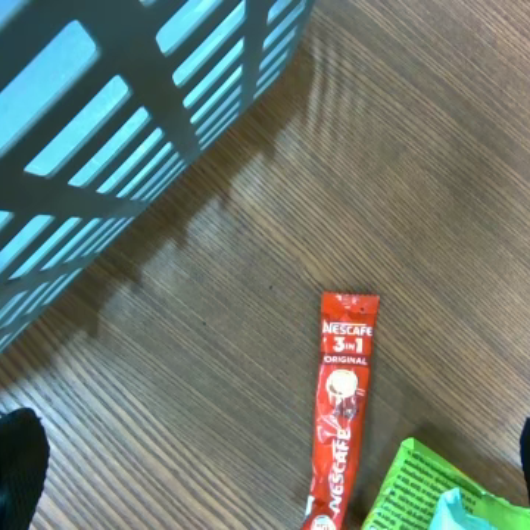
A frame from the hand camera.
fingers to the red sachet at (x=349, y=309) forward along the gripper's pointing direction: 174 millimetres
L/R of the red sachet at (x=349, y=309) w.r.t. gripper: Right
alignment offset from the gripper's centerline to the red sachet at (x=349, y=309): Right by 37 millimetres; down by 77 millimetres
